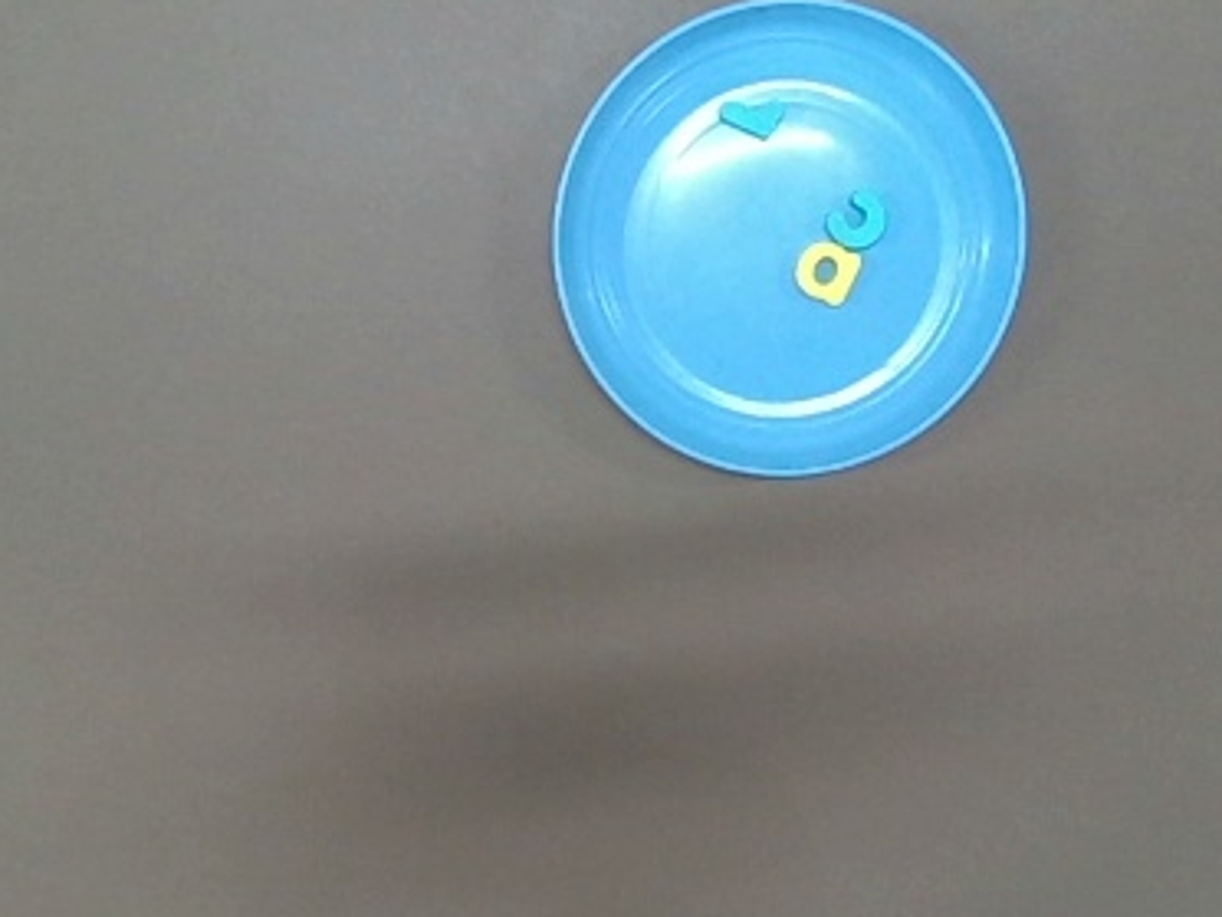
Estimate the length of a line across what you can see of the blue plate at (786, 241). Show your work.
Real size ≈ 19.5 cm
Opposite edges: (556, 236), (1023, 236)
Size in the image = 1023 − 556 = 467 px
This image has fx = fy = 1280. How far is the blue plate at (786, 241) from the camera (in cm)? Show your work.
Distance from the camera = focal length × real size / size in the image = 1280 × 19.5 / 467 = 53.4 cm
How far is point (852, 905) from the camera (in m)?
0.61
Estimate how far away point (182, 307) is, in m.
0.56
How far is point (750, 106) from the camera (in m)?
0.54
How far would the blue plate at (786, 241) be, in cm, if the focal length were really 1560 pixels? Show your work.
Distance from the camera = focal length × real size / size in the image = 1560 × 19.5 / 467 = 65.1 cm
